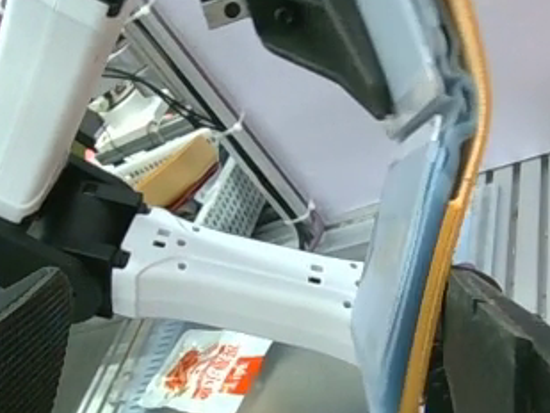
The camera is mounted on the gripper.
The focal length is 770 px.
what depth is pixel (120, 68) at 80.7 centimeters
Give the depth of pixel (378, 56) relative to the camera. 19.5 centimeters
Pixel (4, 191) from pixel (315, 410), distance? 37.2 centimeters
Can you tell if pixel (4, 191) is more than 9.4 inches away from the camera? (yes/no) yes
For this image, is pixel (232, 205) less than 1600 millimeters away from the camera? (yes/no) yes
